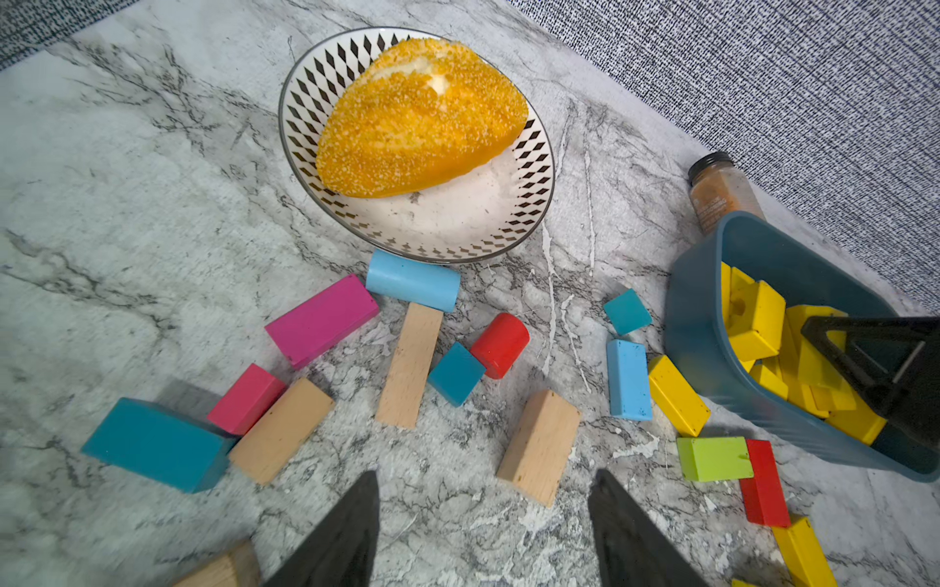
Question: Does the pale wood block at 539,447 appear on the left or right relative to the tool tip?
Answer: right

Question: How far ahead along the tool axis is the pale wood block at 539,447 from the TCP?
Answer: approximately 0.080 m

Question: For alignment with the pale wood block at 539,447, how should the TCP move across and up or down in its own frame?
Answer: right 0.036 m, then down 0.080 m

